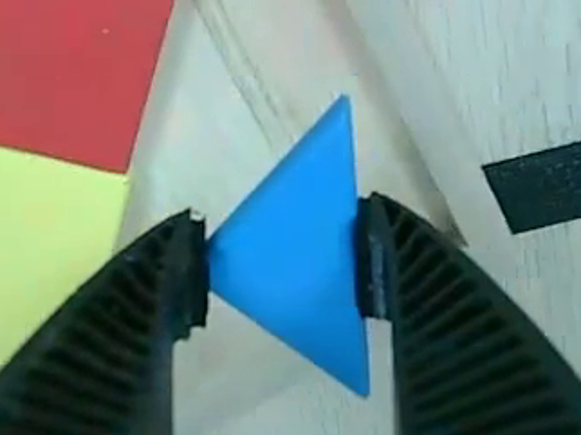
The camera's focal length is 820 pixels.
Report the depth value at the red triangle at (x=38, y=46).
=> around 15.7 centimetres
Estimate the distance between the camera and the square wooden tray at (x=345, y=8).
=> around 16.3 centimetres
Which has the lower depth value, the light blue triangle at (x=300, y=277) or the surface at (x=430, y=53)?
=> the light blue triangle at (x=300, y=277)
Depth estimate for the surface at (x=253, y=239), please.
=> around 12.4 centimetres
